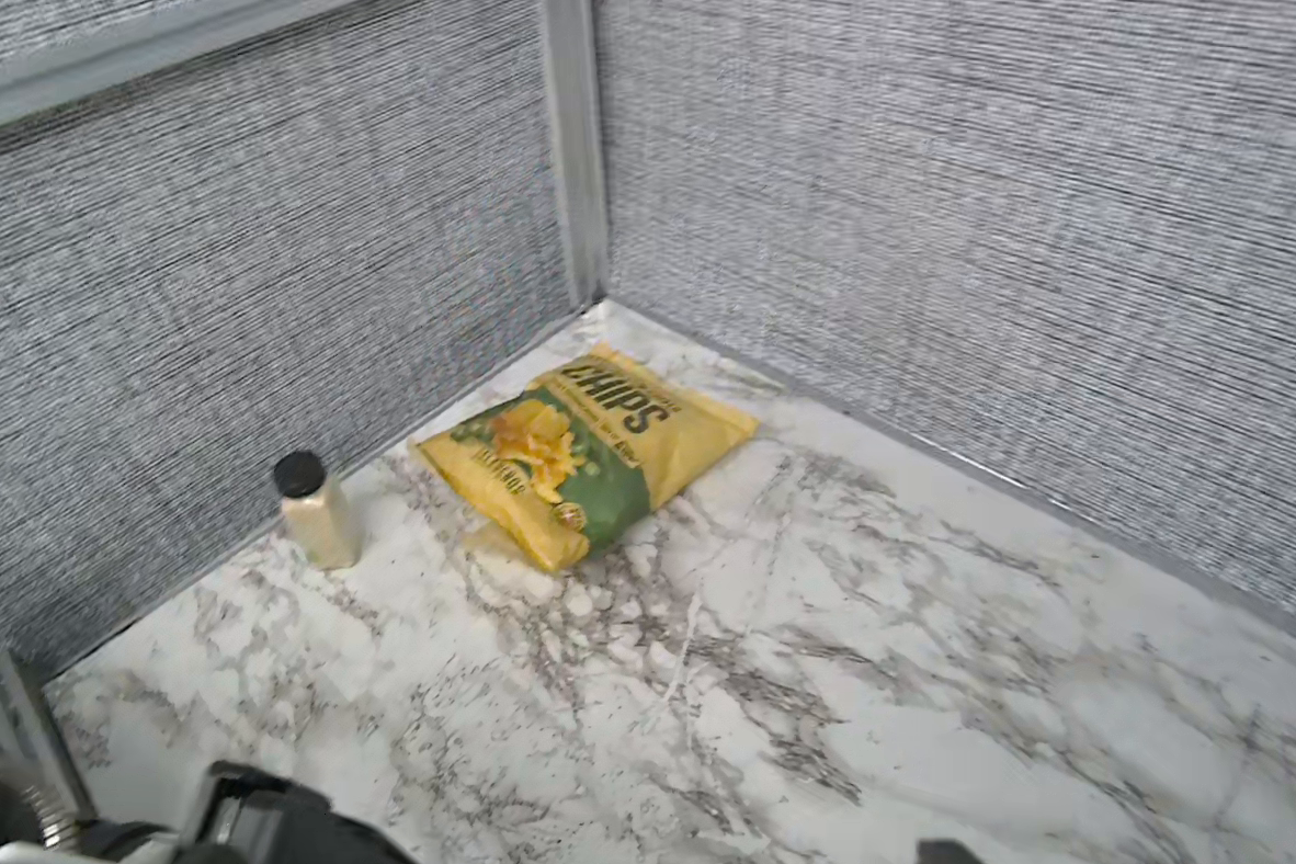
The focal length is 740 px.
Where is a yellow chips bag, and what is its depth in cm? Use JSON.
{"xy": [568, 459], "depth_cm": 65.0}
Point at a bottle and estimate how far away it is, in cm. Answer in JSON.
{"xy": [313, 506], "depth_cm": 63.2}
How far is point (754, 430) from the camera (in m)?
0.731
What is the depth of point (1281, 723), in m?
0.511
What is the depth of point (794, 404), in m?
0.782
